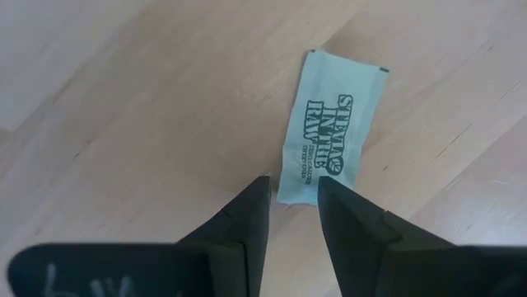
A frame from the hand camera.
left or right from the jaws to the white Stevia packet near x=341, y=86: Right
wrist frame vert delta from the gripper's centerline to the white Stevia packet: 4 cm up
